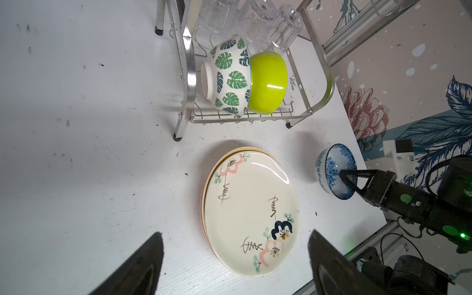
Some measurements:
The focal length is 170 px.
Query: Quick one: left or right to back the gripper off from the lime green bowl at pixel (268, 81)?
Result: left
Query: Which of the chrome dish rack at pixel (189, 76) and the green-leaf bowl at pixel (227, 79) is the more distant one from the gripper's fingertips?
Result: the green-leaf bowl
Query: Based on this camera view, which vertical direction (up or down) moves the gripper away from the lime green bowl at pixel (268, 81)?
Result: down
